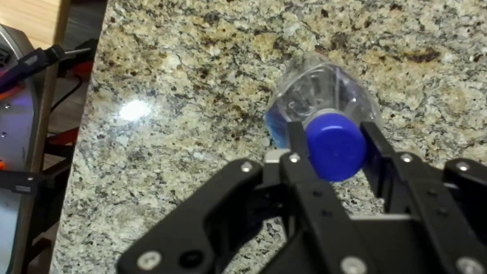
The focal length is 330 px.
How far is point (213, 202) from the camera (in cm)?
10.1
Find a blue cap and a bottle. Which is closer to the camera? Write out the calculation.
Blue cap: pixel (335, 138), depth ~ 15.3 cm
Bottle: pixel (319, 98), depth ~ 19.3 cm
Comparison: 15.3 < 19.3
Answer: blue cap
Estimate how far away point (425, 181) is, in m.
0.10
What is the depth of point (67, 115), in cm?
122.1
